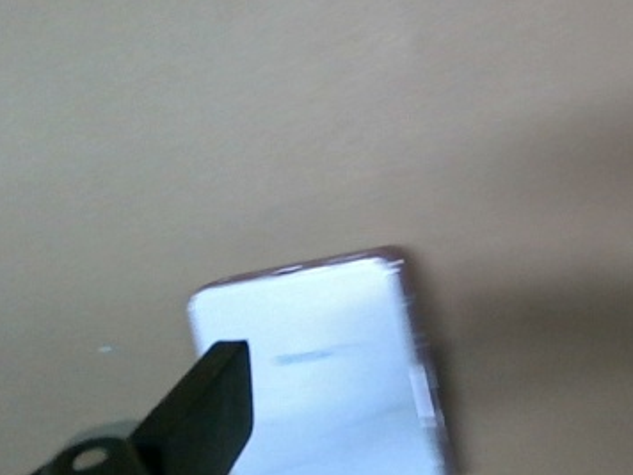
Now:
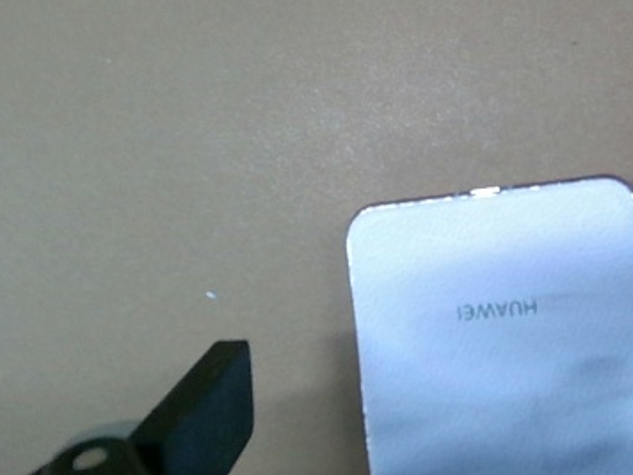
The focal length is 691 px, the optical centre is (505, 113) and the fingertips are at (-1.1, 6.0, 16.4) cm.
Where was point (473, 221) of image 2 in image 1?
[282, 294]
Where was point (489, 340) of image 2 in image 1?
[299, 379]
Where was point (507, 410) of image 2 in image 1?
[315, 425]
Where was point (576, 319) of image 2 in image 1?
[359, 362]
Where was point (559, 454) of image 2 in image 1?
[354, 452]
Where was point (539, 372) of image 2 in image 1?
[336, 398]
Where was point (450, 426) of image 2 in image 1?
[280, 436]
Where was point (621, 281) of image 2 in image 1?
[386, 334]
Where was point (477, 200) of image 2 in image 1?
[283, 279]
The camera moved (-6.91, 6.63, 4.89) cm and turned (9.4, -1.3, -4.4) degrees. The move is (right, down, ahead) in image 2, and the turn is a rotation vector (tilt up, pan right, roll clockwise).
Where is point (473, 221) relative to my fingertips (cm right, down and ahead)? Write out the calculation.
Same point in image 1: (282, 294)
Lens distortion: small
With the camera's turn undone = (282, 294) rotated by (-9.4, 1.3, 4.4) degrees = (269, 401)
Shift in x = 269 - 473 = -204 px
Pixels from centre = 269 - 505 = -236 px
Depth = (focal length · move right - pixels from centre · move ahead) / shift = (691 · (-6.91) - (-236) · 4.89) / (-204) = (-4774.81 - (-1154.04)) / (-204) = -3620.77 / (-204) = 17.7 cm
Right of the camera = (x - centre x) · depth / focal length = (473 - 505) · 17.7 / 691 = -0.8 cm
Down from the camera = (y - centre y) · depth / focal length = (221 - 113) · 17.7 / 691 = 2.8 cm
From the fingertips = (right, down, depth) - fingertips = (-0.8, 2.8, 17.7) - (-1.1, 6.0, 16.4) = (0.3, -3.2, 1.3) cm
Is that point where the fingertips would close? no
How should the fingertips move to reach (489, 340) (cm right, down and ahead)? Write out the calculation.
Same point in image 1: (299, 379)
Lens distortion: small
With the camera's turn undone = (299, 379) rotated by (-9.4, 1.3, 4.4) degrees = (275, 499)
Shift in x = 275 - 489 = -214 px
Pixels from centre = 275 - 505 = -230 px
Depth = (focal length · move right - pixels from centre · move ahead) / shift = (691 · (-6.91) - (-230) · 4.89) / (-214) = (-4774.81 - (-1124.7)) / (-214) = -3650.11 / (-214) = 17.1 cm
Right of the camera = (x - centre x) · depth / focal length = (489 - 505) · 17.1 / 691 = -0.4 cm
Down from the camera = (y - centre y) · depth / focal length = (340 - 113) · 17.1 / 691 = 5.6 cm
From the fingertips = (right, down, depth) - fingertips = (-0.4, 5.6, 17.1) - (-1.1, 6.0, 16.4) = (0.7, -0.4, 0.7) cm
Is that point where the fingertips would close? maybe
